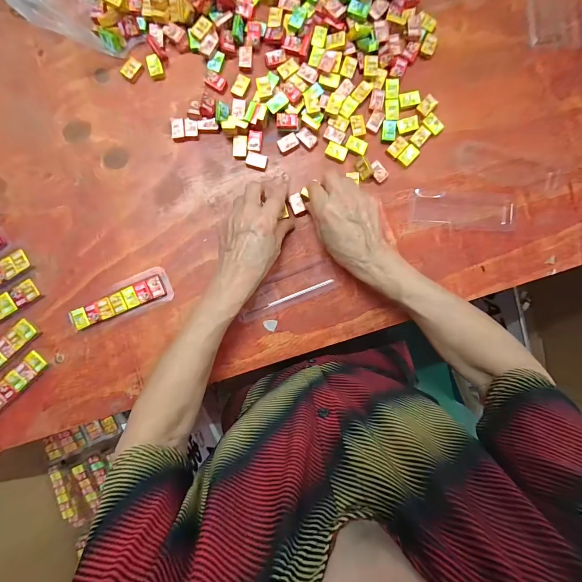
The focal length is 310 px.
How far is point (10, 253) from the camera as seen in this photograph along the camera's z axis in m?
0.386

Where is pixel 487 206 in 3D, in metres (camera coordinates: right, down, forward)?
(0.257, -0.110, 0.401)

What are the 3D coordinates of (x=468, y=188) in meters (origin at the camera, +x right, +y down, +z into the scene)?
(0.232, -0.133, 0.400)

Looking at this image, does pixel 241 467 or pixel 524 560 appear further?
pixel 241 467

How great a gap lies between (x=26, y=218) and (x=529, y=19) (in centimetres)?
69.5

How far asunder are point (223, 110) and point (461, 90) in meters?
0.305

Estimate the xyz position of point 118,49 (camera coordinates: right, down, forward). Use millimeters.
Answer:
(-216, -301, 382)

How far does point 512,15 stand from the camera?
39.8cm

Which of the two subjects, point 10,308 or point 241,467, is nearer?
point 241,467

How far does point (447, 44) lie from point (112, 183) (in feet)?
1.535

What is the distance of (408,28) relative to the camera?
0.381 meters

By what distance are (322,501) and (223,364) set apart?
206 millimetres

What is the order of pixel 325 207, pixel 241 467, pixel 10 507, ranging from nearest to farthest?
pixel 241 467
pixel 325 207
pixel 10 507

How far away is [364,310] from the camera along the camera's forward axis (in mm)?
399

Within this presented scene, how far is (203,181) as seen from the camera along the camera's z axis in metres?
0.395

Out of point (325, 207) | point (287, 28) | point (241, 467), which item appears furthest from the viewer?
point (287, 28)

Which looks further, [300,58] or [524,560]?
[300,58]

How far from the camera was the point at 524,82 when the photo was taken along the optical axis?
398 mm

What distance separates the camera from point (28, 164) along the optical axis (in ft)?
1.273

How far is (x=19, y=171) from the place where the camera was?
387 millimetres

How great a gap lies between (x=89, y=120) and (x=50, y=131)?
50mm

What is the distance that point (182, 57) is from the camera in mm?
391

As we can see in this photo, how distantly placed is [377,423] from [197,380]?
0.623ft
